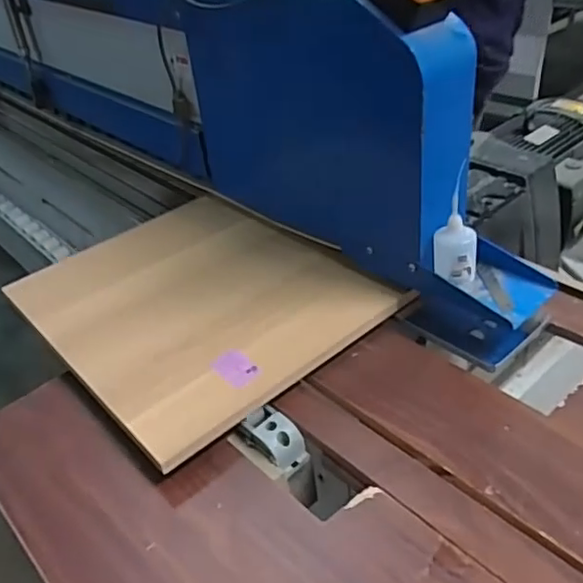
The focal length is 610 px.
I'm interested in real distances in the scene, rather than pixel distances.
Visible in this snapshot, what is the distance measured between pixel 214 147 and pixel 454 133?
454 millimetres

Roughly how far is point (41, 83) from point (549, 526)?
136.6cm

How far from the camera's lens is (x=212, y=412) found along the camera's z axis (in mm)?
671

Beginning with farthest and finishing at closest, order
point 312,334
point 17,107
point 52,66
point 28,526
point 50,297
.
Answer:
point 17,107, point 52,66, point 50,297, point 312,334, point 28,526

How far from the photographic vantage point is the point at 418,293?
0.81 metres

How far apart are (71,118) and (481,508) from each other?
49.28 inches

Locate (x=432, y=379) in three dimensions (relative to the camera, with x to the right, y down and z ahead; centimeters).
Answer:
(16.7, 10.4, 72.7)

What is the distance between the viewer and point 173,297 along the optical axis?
33.22 inches

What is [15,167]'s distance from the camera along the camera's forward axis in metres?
1.91

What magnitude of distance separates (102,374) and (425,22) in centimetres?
53.4

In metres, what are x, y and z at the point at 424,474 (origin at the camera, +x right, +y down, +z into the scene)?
(0.137, 0.188, 0.631)

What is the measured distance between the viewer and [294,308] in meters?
0.81

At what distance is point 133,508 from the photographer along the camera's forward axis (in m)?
0.62

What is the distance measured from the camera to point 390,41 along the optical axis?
2.120ft

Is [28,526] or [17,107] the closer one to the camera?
[28,526]

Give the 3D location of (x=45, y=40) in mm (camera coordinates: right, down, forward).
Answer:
(-548, -559, 1350)

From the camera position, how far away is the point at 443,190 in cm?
70.6

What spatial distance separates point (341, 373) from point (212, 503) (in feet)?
0.74

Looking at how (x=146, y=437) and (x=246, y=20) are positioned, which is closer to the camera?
(x=146, y=437)

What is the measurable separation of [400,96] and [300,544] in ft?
1.56

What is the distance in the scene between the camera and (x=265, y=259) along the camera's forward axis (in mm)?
907

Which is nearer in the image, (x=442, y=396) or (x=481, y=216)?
(x=442, y=396)

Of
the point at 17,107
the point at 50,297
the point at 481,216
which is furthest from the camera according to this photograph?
the point at 17,107
